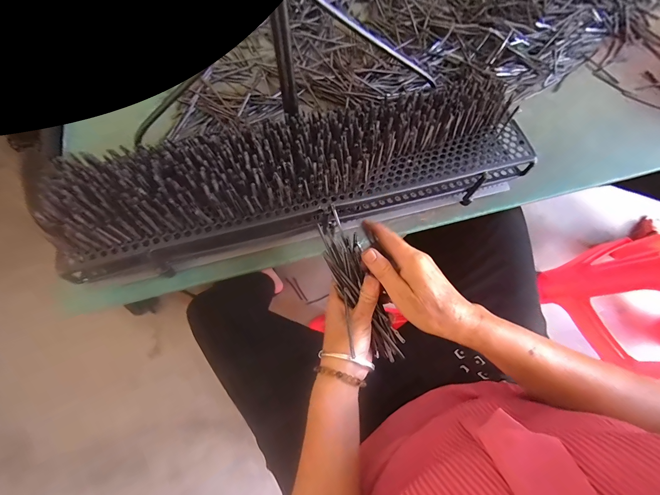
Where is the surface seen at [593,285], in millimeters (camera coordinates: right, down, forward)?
(775, 113, 832)

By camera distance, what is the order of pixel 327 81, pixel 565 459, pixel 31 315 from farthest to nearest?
pixel 31 315 > pixel 327 81 > pixel 565 459

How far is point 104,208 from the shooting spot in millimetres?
309

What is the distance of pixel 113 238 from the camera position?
12.58 inches

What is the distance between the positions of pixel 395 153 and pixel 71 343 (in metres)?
1.968

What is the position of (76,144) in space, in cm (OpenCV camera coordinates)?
(-42.1, -17.1, 46.9)

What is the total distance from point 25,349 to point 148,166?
1683mm

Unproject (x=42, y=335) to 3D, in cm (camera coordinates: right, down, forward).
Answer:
(-146.3, 44.6, 144.0)

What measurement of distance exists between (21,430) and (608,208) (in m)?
2.519

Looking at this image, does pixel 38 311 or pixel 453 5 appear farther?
pixel 38 311

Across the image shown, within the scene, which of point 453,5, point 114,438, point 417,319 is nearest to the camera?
point 417,319

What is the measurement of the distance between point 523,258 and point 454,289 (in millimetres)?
277

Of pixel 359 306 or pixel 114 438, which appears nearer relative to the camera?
pixel 359 306

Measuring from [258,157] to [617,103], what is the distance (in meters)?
0.692

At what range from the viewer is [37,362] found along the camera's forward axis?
4.365ft

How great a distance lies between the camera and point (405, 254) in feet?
0.926

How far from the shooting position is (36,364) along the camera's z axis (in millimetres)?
1318

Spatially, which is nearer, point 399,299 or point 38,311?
point 399,299

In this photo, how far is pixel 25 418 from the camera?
109.5 cm

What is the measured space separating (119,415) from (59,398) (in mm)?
625

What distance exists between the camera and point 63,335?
1.522 metres

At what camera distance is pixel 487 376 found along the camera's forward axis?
0.342 metres

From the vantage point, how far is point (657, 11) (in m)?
0.633
